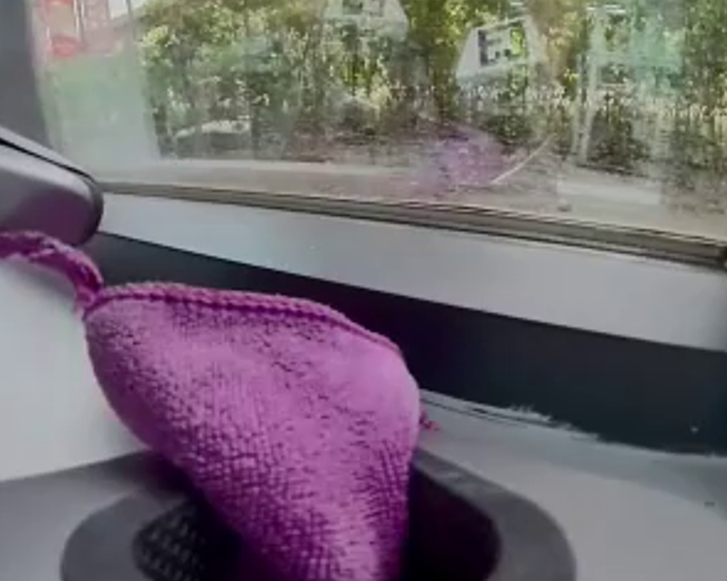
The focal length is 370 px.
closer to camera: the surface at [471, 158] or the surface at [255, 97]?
surface at [471, 158]
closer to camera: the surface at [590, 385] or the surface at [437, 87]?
surface at [590, 385]
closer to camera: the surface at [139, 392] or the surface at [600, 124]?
surface at [139, 392]
